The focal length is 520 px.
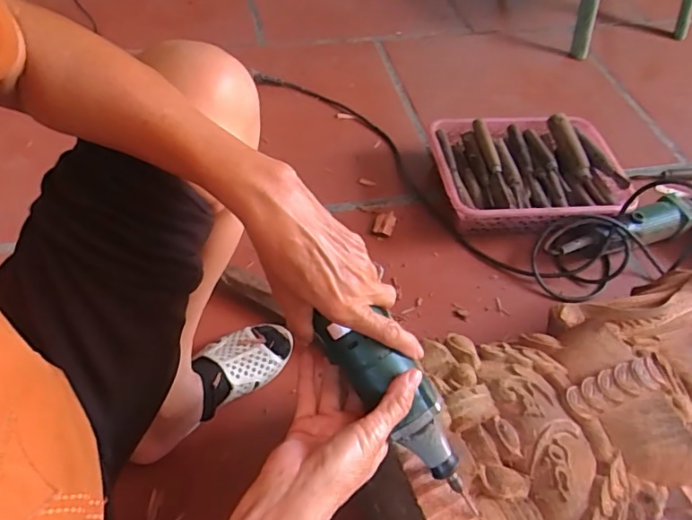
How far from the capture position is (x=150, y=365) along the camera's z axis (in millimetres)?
442

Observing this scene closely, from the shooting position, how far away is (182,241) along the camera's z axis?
0.42 m

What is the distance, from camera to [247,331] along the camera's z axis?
71.0 cm

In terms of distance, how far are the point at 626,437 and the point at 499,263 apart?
0.39m

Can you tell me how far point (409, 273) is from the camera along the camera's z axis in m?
0.83

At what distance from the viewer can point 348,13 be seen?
4.286ft

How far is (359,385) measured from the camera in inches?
16.08

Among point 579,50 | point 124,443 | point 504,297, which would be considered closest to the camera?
point 124,443

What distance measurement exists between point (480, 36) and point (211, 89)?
1.07 meters

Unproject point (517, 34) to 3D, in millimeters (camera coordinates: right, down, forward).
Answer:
(433, -569, 1311)

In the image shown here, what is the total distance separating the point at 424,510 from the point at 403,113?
810 mm

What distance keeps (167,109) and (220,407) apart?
0.42 m

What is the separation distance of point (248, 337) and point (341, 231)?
36.2 centimetres

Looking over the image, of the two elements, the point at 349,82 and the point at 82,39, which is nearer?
the point at 82,39

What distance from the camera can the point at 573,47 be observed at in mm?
1278

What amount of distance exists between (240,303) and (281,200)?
1.368ft

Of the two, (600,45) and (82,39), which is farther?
(600,45)

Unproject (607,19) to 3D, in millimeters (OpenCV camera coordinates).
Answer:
(725, -668, 1441)

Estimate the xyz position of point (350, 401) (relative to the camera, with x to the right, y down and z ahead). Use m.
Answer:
(0.004, 0.116, 0.425)

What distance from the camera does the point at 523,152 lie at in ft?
2.98

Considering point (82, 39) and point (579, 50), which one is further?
point (579, 50)

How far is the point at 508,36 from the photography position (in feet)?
4.28

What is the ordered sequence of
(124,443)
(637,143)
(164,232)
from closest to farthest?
(164,232)
(124,443)
(637,143)
